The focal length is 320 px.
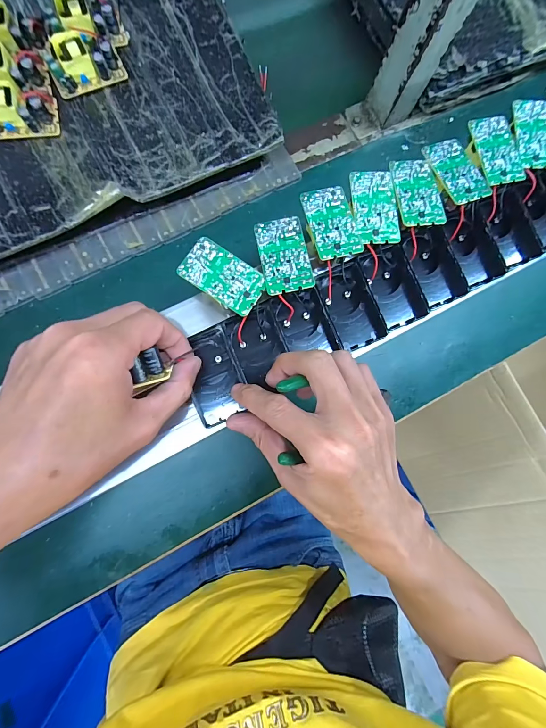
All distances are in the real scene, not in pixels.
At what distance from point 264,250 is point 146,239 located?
0.15 m

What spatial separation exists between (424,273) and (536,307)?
183 mm

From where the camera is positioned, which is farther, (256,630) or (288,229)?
(256,630)

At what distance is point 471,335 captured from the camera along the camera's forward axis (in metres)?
0.36

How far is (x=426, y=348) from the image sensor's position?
35.3 cm

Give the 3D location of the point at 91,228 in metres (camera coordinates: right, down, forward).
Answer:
(-0.182, -0.136, 0.320)

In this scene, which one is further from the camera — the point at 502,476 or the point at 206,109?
the point at 502,476

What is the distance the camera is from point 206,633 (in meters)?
0.35

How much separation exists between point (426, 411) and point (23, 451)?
18.20 inches

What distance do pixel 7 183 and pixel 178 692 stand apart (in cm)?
49.1

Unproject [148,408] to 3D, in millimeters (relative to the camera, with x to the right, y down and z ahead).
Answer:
(-77, 27, 196)

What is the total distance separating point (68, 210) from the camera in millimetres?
288

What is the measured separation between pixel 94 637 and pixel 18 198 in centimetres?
70.4

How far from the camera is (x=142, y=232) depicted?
1.066 feet

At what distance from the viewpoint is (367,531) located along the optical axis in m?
0.21

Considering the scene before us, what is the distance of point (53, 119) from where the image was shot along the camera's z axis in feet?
0.95

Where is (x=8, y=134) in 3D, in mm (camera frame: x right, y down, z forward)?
(-238, -207, 287)

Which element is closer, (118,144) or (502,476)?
(118,144)

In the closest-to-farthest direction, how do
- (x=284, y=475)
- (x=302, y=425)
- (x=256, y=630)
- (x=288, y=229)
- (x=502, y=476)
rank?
1. (x=302, y=425)
2. (x=284, y=475)
3. (x=288, y=229)
4. (x=256, y=630)
5. (x=502, y=476)

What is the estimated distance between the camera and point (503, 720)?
219 mm

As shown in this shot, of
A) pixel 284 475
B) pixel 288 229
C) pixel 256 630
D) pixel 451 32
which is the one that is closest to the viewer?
pixel 284 475

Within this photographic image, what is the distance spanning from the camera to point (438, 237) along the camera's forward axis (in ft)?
0.94

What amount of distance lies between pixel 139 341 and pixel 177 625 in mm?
363
